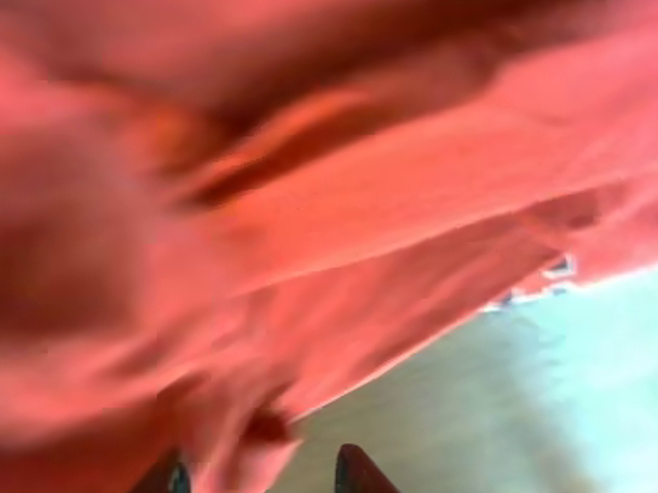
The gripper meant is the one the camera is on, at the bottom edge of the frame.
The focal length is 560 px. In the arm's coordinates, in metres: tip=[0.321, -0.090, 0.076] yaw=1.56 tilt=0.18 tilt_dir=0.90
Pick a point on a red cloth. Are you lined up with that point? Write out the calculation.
Red cloth: pixel (222, 174)
Going straight down, the gripper lands at: (233, 289)
Error right in the picture: about -0.002 m
Error up in the picture: about 0.033 m
Picture right, in the arm's axes = (cos(yaw), sin(yaw)) = (cos(1.56), sin(1.56)) = (0.011, 1.000)
Picture up, in the arm's axes = (-sin(yaw), cos(yaw)) = (-1.000, 0.011)
Move = error right * picture right + error up * picture up = -0.002 * (0.011, 1.000) + 0.033 * (-1.000, 0.011) = (-0.033, -0.002) m
Goal = tip + move = (0.321, -0.090) + (-0.033, -0.002) = (0.288, -0.092) m
Distance to move = sqrt((-0.033)^2 + (-0.002)^2) = 0.033 m
Lined up (within 0.02 m)? 0.033 >= 0.02, so no
